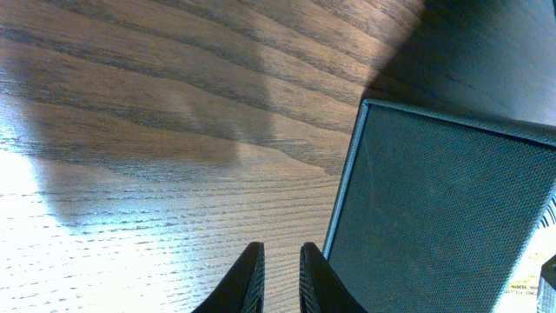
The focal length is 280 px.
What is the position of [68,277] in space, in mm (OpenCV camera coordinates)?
(-75, 43, 99)

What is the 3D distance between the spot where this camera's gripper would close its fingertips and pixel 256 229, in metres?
0.042

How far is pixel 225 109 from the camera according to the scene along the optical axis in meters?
0.107

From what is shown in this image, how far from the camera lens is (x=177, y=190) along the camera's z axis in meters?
0.109

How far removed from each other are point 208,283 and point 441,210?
0.107 m

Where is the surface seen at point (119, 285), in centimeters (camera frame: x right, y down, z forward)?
(-6.3, 5.1, 11.0)

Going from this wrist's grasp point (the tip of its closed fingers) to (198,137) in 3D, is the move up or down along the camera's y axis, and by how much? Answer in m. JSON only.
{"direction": "up", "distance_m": 0.041}

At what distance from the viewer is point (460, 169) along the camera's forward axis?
10.4 cm

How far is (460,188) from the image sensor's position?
0.342ft

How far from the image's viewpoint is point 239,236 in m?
0.132

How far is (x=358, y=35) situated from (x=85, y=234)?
0.443 ft

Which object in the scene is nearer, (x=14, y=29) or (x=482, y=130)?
(x=14, y=29)

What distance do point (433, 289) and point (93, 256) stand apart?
0.429 feet

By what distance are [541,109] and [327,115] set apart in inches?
10.72

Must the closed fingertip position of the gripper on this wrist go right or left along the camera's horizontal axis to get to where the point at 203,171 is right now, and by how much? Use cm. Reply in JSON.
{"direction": "left", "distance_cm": 2.9}

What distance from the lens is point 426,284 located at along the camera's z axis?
115 millimetres

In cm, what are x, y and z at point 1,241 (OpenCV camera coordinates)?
(-8.5, 2.6, 8.5)

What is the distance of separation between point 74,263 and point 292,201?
0.091 m

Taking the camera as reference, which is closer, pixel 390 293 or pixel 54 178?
pixel 54 178

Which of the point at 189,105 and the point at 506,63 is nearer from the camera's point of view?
the point at 189,105

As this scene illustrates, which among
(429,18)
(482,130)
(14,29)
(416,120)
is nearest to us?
(14,29)

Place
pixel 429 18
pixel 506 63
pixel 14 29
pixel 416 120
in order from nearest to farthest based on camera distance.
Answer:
pixel 14 29, pixel 416 120, pixel 429 18, pixel 506 63

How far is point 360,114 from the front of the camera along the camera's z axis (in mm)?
144

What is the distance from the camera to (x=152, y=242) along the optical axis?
0.363 feet

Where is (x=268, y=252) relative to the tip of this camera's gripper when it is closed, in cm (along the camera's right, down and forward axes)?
(-0.5, 1.6, 5.1)

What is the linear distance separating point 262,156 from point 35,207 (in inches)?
3.12

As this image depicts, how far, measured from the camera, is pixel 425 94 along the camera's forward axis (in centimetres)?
16.8
